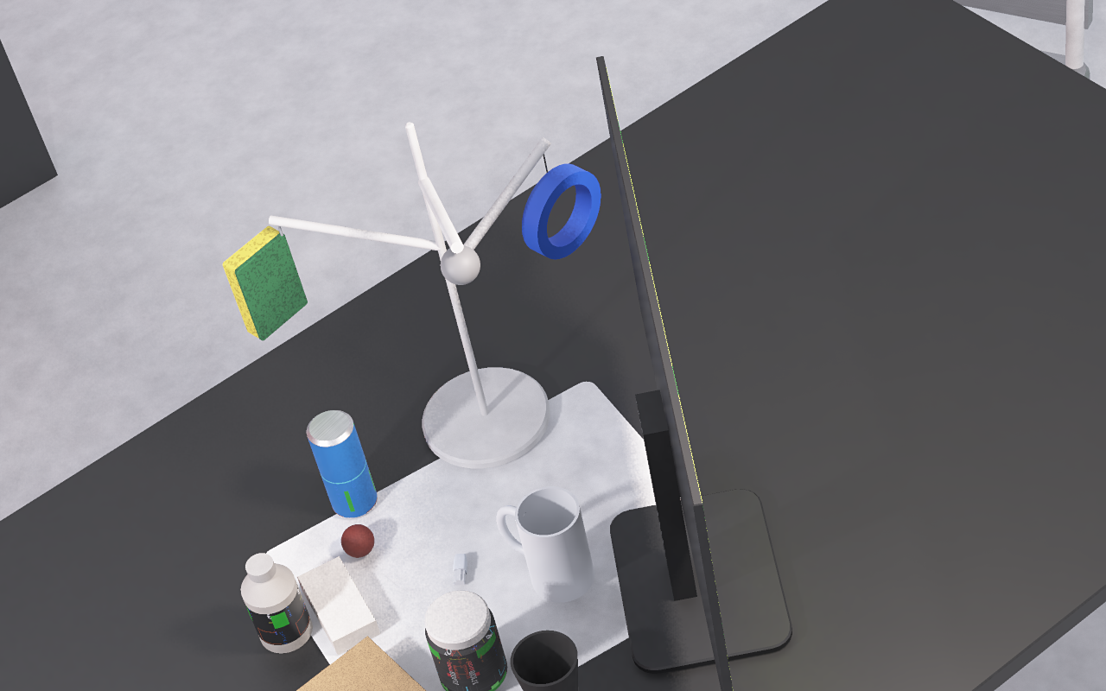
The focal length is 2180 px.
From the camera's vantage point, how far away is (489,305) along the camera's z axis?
269.0cm

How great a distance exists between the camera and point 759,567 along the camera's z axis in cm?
233.5

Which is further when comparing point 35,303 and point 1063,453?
point 35,303

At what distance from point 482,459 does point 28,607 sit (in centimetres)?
54.0

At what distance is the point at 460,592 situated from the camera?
225.5 centimetres

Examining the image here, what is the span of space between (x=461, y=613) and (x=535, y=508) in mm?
161

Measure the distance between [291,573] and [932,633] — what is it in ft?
2.224

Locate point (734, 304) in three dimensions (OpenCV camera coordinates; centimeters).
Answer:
(21.8, -4.9, 262.7)

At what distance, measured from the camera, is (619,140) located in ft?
6.940

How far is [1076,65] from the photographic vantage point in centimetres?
337.9

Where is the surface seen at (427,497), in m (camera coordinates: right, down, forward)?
(-0.143, 0.174, 2.489)

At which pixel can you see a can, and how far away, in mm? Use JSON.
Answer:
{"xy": [342, 464], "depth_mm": 2413}

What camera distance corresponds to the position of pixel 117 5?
15.388ft

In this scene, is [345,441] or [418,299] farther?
[418,299]

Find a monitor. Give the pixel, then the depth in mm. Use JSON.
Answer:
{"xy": [729, 517], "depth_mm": 2389}

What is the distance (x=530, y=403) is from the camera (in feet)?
8.351

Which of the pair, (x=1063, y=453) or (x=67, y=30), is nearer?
(x=1063, y=453)

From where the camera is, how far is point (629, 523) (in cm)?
240.5

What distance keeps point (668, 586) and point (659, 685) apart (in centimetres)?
12.0
